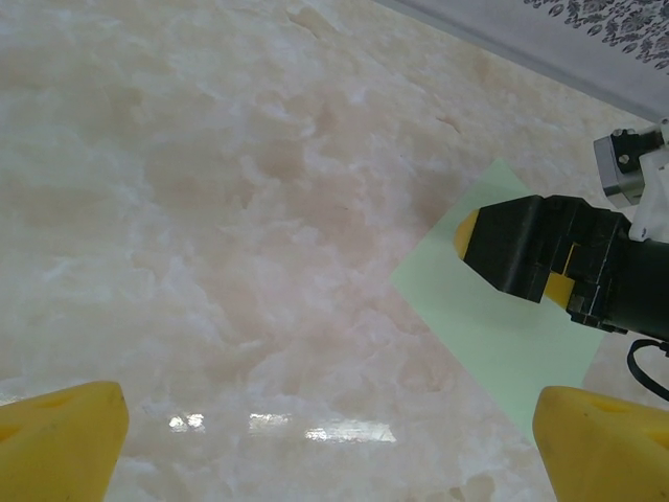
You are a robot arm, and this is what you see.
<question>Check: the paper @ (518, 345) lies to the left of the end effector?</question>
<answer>no</answer>
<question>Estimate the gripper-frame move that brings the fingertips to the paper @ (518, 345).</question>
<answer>right: 15.7 centimeters, down: 14.6 centimeters, forward: 20.5 centimeters</answer>
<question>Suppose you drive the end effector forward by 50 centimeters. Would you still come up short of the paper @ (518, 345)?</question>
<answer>no</answer>
